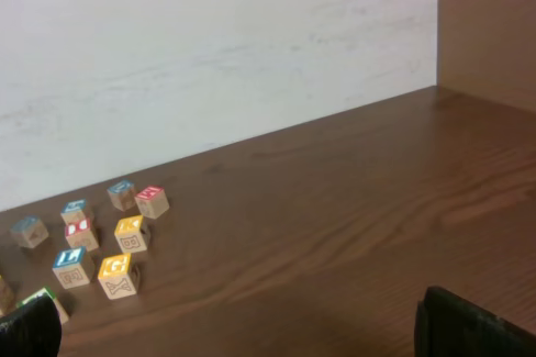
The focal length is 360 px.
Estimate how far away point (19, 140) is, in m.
0.547
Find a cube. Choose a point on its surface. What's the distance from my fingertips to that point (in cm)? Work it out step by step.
Where the fingertips would meet: pixel (230, 327), depth: about 9.5 cm
Cube: pixel (73, 268), depth: about 37.0 cm
Forward = object depth - fingertip depth = 37.0 - 9.5 = 27.5 cm
Right of the fingertips: about -16.5 cm
Down from the fingertips: about 4.1 cm
Total distance = sqrt(forward^2 + right^2 + down^2) = sqrt(27.5^2 + (-16.5)^2 + 4.1^2) = 32.3 cm
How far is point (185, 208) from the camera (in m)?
0.479
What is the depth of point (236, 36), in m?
0.555
